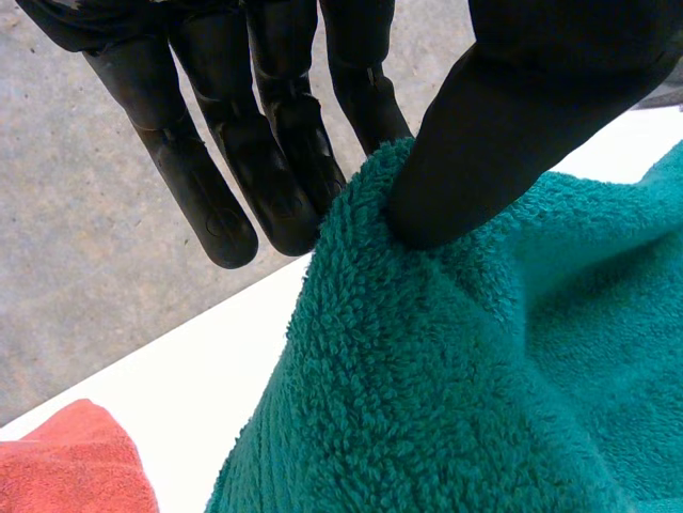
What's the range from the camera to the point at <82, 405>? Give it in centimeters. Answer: 40.9 cm
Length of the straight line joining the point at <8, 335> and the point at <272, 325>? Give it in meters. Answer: 0.356 m
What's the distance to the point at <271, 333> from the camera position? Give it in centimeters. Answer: 42.7 cm
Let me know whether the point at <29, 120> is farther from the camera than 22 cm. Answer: yes
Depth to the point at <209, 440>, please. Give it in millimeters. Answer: 303 mm
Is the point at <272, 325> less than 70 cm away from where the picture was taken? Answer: yes
